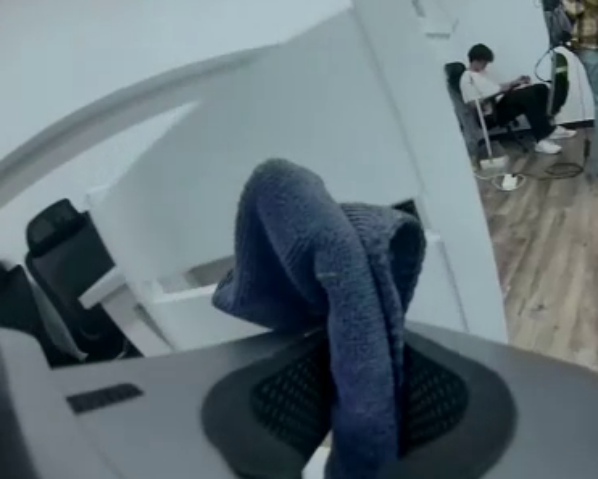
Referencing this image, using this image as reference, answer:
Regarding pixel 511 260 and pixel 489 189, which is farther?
pixel 489 189

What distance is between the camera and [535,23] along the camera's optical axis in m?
0.963

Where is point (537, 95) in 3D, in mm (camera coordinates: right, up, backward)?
(1848, 1141, -1120)

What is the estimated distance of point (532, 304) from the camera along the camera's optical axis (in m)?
0.579

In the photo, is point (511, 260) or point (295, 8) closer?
point (511, 260)

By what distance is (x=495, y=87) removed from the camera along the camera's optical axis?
1.450 m

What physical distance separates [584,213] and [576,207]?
0.270 ft

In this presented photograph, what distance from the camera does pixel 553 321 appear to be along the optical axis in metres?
0.489

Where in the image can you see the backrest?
(71,255)

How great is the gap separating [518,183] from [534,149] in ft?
2.389

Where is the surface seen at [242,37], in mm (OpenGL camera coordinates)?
(-390, 1088, -1139)

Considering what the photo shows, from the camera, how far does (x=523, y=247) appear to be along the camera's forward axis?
776mm

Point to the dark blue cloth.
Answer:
[332, 266]

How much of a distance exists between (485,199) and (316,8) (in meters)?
1.728

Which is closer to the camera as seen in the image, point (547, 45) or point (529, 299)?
point (529, 299)

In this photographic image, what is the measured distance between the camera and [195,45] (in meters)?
1.073

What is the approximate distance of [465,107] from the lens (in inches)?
69.48

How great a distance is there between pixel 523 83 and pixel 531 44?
0.403 meters

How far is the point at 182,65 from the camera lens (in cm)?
107.7
